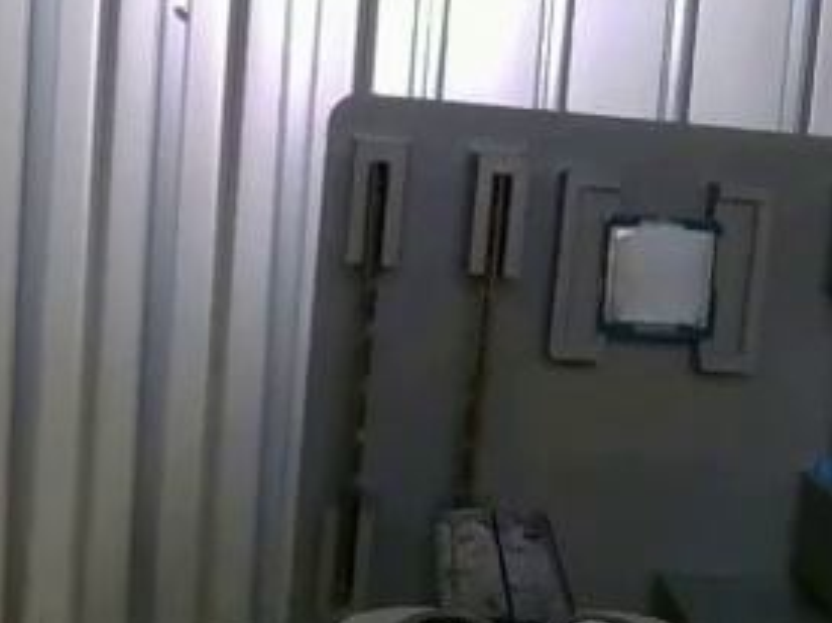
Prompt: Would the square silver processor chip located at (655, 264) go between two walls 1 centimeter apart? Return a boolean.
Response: false

